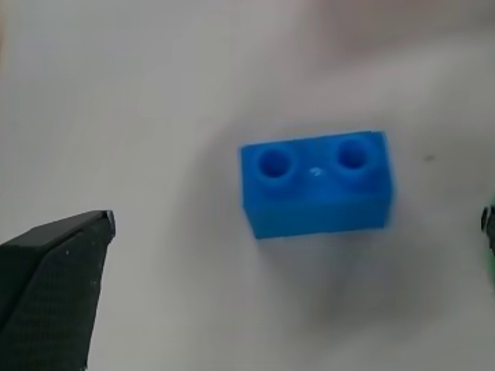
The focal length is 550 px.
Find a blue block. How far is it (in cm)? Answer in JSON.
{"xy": [316, 184], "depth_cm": 11.2}
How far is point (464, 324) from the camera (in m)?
0.115
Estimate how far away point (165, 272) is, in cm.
12.8
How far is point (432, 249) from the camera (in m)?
0.124
